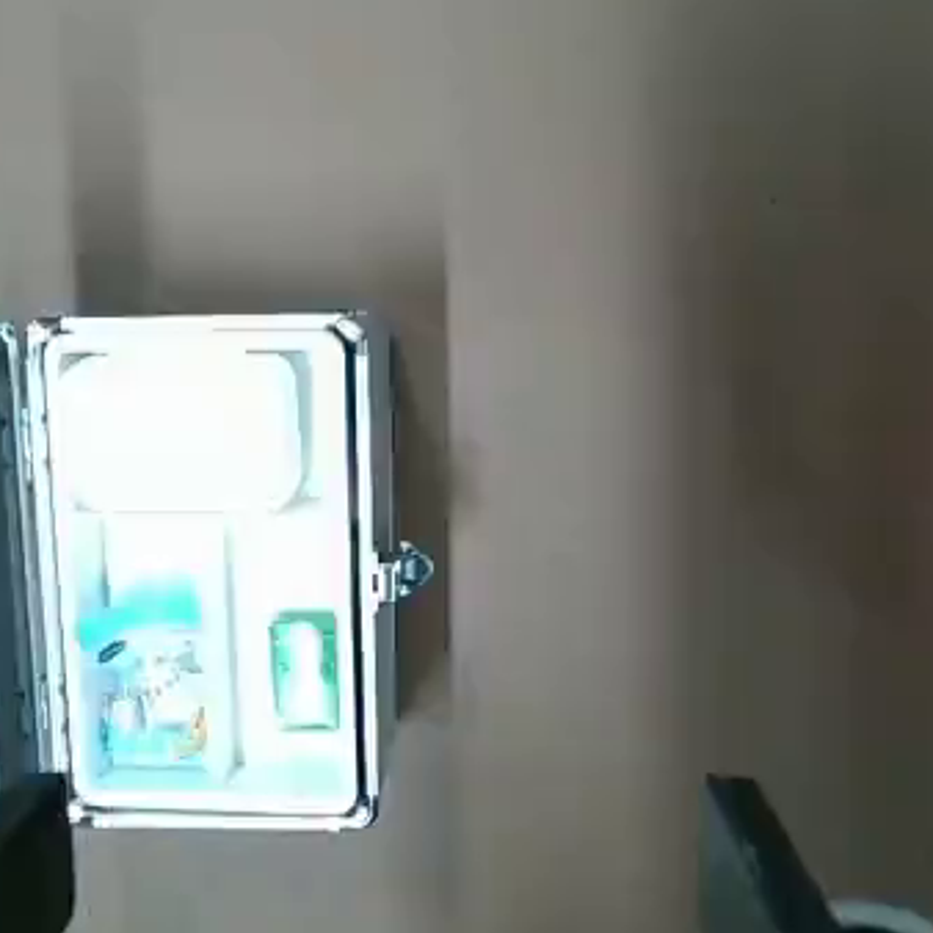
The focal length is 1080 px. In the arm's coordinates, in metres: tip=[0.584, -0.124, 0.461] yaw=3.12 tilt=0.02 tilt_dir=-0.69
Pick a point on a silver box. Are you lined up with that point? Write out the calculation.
Silver box: pixel (183, 570)
Going straight down, the gripper lands at: (463, 444)
Error right in the image ≈ -0.139 m
Error up in the image ≈ -0.054 m
Image right, in the arm's axes = (cos(yaw), sin(yaw)) = (cos(3.12), sin(3.12)) = (-1.000, 0.022)
Image up, in the arm's axes = (-sin(yaw), cos(yaw)) = (-0.022, -1.000)
Move = error right · image right + error up · image up = -0.139 · (-1.000, 0.022) + (-0.054) · (-0.022, -1.000) = (0.140, 0.051) m
New position = tip + move = (0.584, -0.124) + (0.140, 0.051) = (0.724, -0.073) m
Length of the move = √(0.140² + 0.051²) = 0.149 m
Lined up (within 0.02 m)? 0.149 ≥ 0.02, so no
